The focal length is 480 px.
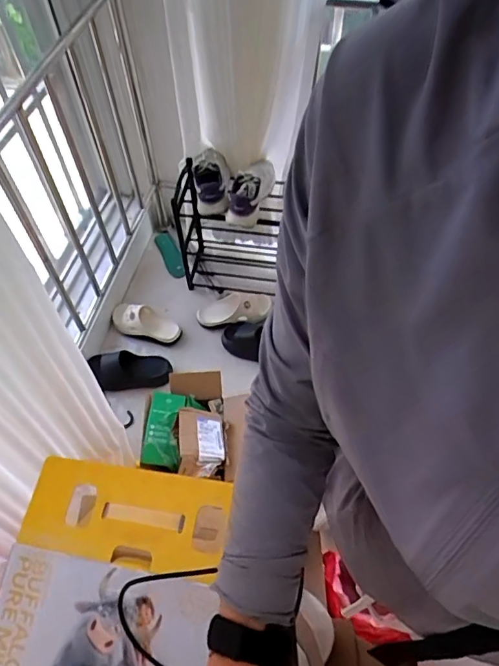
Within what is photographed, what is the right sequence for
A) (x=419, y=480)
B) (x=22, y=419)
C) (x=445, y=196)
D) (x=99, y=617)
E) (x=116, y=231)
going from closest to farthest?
(x=445, y=196), (x=419, y=480), (x=99, y=617), (x=22, y=419), (x=116, y=231)

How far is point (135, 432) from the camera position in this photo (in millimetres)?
1444

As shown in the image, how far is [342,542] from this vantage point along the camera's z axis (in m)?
0.44

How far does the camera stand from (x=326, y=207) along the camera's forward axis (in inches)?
9.42

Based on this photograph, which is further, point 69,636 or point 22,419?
point 22,419

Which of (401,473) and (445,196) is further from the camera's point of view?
(401,473)

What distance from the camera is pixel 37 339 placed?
2.913 feet

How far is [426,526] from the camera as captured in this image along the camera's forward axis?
0.24 m

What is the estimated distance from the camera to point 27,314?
837 millimetres

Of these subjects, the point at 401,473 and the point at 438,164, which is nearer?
the point at 438,164

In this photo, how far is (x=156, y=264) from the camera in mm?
1940

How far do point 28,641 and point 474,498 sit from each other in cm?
55.5

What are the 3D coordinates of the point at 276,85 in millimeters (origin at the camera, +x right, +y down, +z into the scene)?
(74, -681, 1320)

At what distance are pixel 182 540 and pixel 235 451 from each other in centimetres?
71.0

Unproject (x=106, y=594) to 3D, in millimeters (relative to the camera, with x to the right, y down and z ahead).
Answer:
(-162, 298, 547)

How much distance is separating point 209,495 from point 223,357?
1.01 m

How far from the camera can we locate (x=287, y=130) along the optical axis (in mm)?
1440

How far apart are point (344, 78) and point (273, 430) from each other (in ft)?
0.79

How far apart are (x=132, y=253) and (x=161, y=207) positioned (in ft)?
0.76

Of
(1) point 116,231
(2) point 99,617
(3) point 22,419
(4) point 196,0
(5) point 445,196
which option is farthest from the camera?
(1) point 116,231

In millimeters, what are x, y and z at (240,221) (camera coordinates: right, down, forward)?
(-27, -321, 1383)

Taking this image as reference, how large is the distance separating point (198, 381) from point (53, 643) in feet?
2.73

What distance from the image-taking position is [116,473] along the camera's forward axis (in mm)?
575
